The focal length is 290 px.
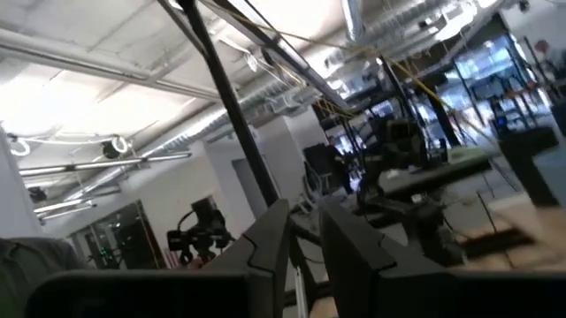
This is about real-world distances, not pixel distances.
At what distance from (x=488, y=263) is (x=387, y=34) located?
503.4cm

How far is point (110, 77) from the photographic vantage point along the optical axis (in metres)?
3.032

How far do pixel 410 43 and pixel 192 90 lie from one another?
3947mm

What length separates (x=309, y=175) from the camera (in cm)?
546.9

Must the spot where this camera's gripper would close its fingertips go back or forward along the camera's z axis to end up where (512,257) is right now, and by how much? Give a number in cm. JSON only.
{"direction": "forward", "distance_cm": 53.7}

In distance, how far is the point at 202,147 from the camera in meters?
5.688

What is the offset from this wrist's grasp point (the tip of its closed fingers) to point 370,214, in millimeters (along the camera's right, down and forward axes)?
(277, 153, 819)

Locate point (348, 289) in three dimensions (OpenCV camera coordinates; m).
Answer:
(0.018, 0.036, 0.080)

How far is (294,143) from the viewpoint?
5.623m

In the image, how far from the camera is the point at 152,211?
5.499 meters

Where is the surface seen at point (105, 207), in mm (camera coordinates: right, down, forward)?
(-3353, 877, 5455)

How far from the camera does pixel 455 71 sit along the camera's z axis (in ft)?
17.122

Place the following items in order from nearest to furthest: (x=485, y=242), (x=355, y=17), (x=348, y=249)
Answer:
(x=348, y=249) < (x=485, y=242) < (x=355, y=17)

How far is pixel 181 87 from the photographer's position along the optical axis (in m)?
3.895

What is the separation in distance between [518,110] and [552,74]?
66.6 centimetres

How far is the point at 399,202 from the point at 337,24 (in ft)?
13.795

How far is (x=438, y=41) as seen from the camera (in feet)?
17.157

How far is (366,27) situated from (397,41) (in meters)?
1.087

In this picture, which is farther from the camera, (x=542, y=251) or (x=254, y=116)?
(x=254, y=116)

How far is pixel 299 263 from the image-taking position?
849 mm

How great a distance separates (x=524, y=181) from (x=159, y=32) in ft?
11.265

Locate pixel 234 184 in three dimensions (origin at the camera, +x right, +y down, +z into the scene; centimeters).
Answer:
(-95.4, 46.9, 588.1)

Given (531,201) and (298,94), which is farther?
(298,94)

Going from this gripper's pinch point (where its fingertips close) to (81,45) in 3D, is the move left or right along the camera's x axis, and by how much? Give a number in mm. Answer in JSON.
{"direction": "left", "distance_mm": 1937}

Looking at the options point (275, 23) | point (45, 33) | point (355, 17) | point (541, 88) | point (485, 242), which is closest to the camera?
point (485, 242)

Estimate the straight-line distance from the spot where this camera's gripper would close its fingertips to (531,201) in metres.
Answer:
0.601
